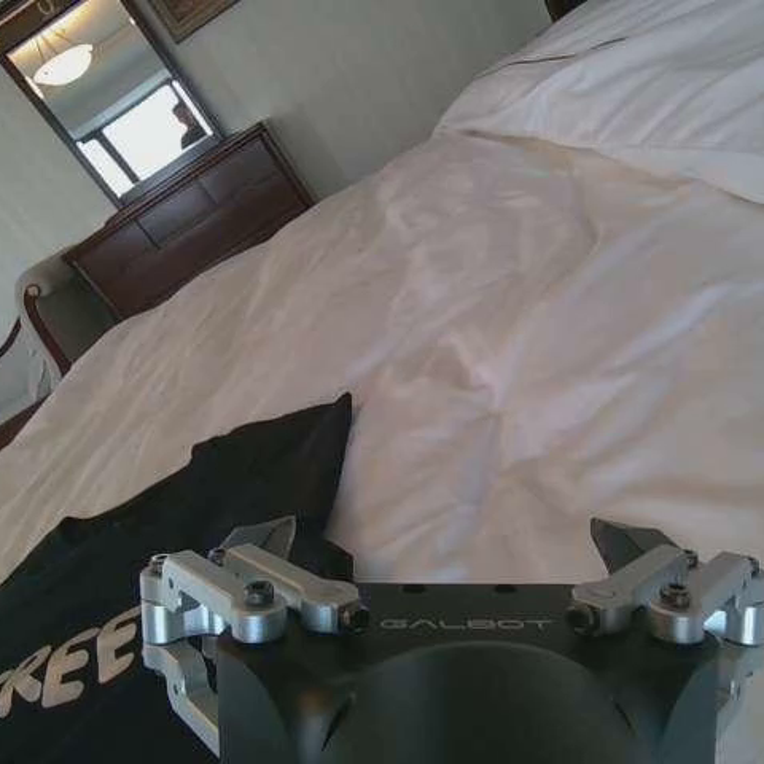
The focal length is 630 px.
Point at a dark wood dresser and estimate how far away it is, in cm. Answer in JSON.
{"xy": [239, 191], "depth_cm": 297.6}
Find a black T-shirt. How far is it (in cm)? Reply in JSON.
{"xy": [34, 677], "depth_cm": 44.6}
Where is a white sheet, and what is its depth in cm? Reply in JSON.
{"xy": [569, 335], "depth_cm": 43.6}
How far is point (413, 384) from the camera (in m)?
0.53
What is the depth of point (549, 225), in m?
0.65
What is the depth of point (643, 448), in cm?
32.6
